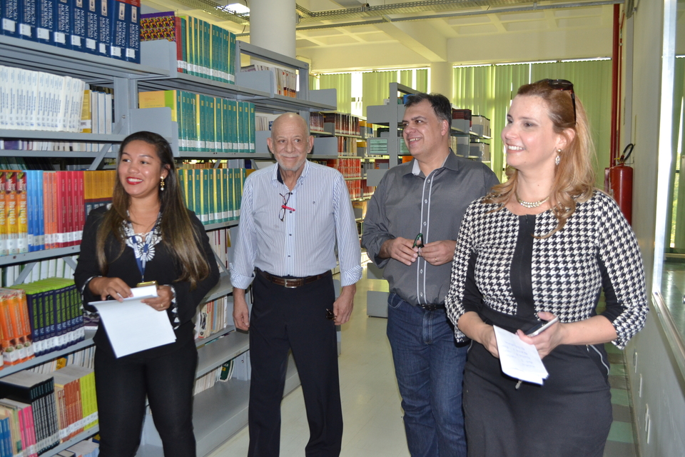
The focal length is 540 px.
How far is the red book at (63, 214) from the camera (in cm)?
218.9
